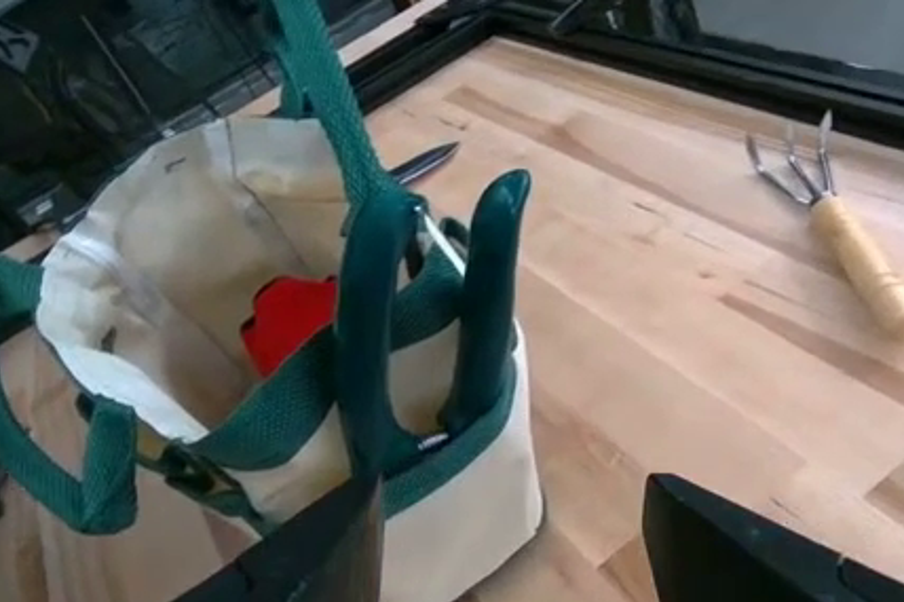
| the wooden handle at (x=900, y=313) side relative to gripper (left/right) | right |
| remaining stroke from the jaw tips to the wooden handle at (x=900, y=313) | 17 cm |
